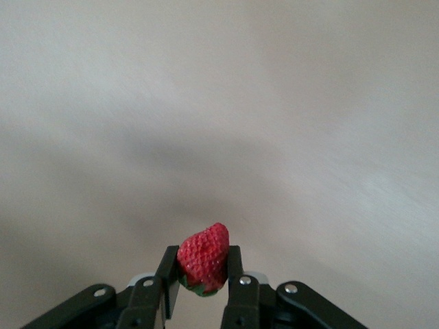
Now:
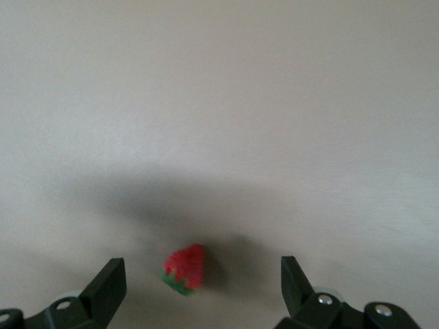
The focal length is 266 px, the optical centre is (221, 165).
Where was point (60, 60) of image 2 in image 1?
out of view
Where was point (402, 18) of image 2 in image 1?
[271, 24]
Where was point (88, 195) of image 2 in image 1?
[18, 116]
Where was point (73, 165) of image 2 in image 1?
[8, 89]
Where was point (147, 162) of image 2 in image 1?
[66, 99]
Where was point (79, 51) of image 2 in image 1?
out of view
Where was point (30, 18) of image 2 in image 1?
out of view
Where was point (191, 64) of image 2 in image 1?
[111, 24]
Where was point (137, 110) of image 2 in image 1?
[64, 54]
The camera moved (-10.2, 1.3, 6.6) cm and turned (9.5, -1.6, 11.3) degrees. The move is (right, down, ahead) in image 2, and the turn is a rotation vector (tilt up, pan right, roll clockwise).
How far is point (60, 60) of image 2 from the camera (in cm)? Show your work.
In image 1: out of view, so can't triangulate
Estimated depth ≈ 26.4 cm
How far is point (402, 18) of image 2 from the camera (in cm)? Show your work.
In image 1: (271, 24)
Lens distortion: small
Corrected for the turn = (271, 24) rotated by (-9.5, 1.6, -11.3) degrees = (252, 69)
Disparity in x = 252 - 402 = -150 px
Pixels from centre = 252 - 221 = 31 px
Depth = (focal length · move right - pixels from centre · move ahead) / disparity = (266 · (-10.2) - 31 · 6.6) / (-150) = (-2713.2 - 204.6) / (-150) = -2917.8 / (-150) = 19.5 cm
